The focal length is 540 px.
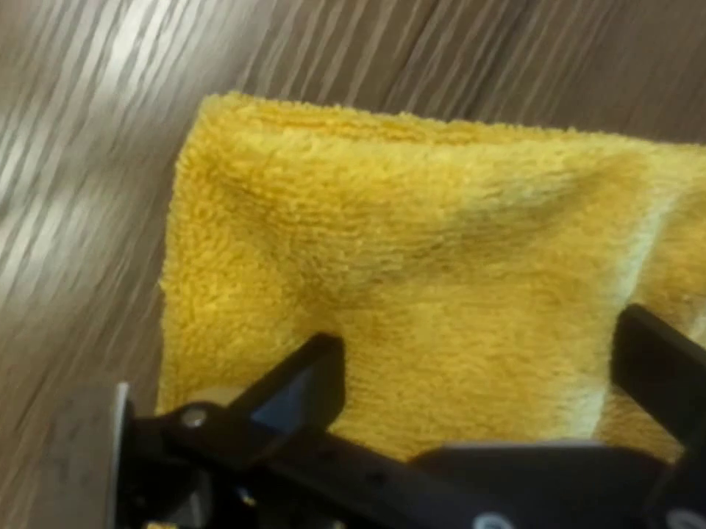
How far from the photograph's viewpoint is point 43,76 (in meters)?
0.131

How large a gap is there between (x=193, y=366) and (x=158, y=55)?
0.259 feet

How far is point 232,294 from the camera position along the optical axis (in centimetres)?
14.3

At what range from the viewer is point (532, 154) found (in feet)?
0.448

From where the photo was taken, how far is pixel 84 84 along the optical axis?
0.435 feet

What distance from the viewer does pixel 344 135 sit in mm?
139

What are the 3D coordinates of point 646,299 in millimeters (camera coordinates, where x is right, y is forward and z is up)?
(84, 151, -10)

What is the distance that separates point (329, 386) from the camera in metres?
0.139

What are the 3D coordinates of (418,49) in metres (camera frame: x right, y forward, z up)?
(0.017, 0.141, 0.056)

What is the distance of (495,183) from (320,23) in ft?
0.197

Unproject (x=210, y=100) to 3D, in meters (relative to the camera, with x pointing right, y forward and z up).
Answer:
(-0.035, 0.136, 0.041)

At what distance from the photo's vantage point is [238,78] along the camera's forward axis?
13.7cm

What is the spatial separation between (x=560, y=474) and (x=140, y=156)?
11.7cm

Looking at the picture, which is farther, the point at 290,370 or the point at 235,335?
the point at 235,335

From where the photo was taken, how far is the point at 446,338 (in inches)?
5.94

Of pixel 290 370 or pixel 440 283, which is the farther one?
pixel 440 283

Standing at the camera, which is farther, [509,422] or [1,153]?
[509,422]

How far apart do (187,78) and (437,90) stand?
64mm

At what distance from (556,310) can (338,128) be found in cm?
7.8

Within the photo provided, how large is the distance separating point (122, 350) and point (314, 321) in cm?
5.1

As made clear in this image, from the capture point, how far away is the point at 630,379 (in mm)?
139
